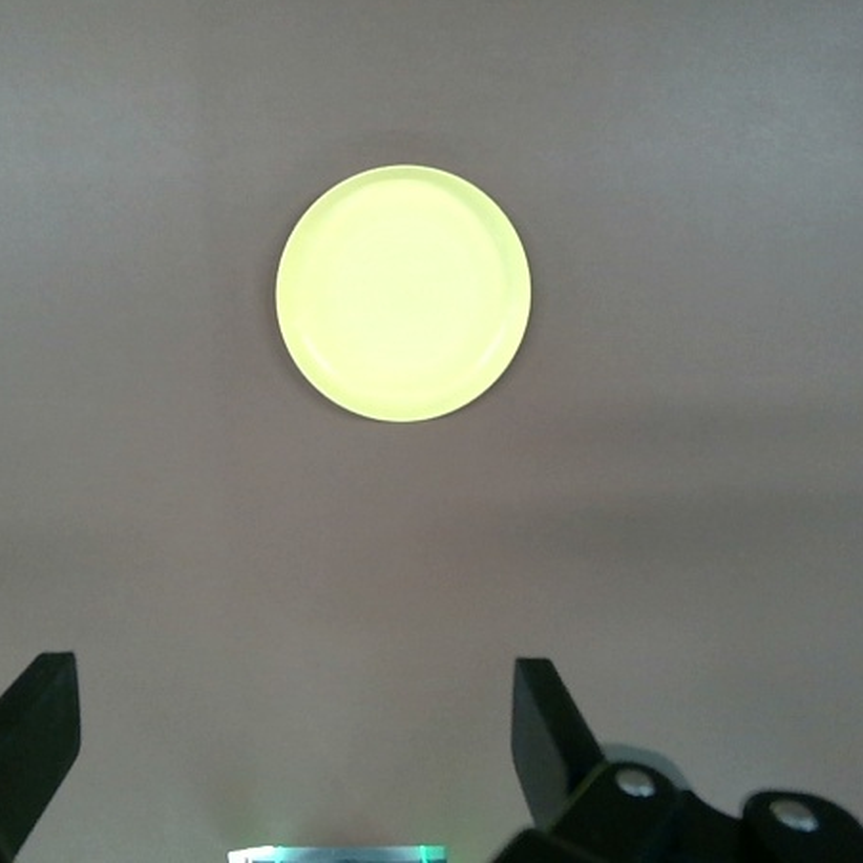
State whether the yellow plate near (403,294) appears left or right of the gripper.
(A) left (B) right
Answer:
B
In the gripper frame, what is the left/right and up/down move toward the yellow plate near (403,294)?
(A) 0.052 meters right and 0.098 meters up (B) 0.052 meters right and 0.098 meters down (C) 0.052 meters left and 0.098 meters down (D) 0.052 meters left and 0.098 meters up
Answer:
A
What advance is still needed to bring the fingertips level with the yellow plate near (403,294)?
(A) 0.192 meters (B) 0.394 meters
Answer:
B
